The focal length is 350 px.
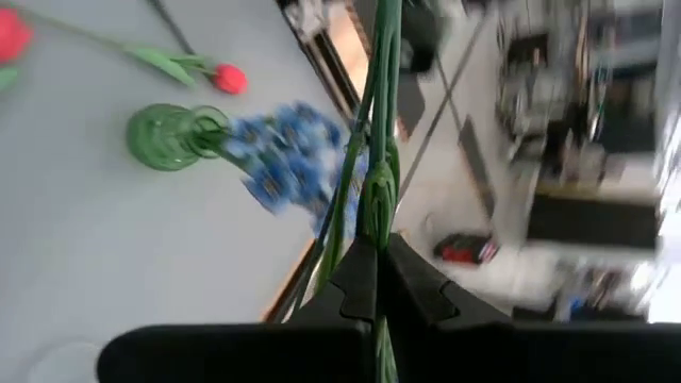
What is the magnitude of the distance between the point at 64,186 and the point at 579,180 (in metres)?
5.349

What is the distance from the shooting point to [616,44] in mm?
3957

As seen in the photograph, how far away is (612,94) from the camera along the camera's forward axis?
161.73 inches

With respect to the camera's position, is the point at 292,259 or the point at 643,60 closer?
the point at 292,259

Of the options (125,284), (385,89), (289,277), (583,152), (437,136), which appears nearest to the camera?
(385,89)

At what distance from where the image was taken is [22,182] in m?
0.324

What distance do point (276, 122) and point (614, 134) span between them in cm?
521.0

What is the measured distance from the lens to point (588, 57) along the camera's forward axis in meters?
4.119

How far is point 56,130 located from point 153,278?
0.633ft

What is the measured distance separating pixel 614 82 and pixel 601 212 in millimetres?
1674

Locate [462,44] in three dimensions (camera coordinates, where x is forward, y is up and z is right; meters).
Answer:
(3.386, 1.485, 1.151)

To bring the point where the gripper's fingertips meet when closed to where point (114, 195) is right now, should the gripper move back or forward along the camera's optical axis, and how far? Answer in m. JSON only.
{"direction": "forward", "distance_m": 0.275}

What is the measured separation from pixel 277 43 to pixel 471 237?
126.28 inches

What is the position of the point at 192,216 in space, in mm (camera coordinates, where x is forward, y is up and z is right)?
(456, -30, -204)

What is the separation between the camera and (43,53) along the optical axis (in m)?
0.331

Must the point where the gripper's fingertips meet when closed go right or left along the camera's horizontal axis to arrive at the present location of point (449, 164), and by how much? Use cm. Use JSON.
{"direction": "right", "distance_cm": 99.9}

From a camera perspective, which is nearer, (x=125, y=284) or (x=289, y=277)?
(x=125, y=284)

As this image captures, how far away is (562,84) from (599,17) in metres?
0.781

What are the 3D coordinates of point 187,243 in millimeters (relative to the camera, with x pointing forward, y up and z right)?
(454, -65, -209)

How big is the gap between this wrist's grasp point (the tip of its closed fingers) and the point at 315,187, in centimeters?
13.3

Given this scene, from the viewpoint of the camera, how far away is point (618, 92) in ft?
13.320

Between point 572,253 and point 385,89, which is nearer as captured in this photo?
point 385,89

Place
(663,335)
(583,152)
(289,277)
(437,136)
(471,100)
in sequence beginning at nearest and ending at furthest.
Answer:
(663,335), (289,277), (437,136), (471,100), (583,152)

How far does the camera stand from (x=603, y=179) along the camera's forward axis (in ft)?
14.228

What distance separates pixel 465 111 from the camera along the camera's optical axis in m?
3.560

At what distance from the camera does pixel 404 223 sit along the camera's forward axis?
2752mm

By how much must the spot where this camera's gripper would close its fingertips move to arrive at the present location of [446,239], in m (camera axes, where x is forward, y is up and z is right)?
(3.289, -0.432, 0.981)
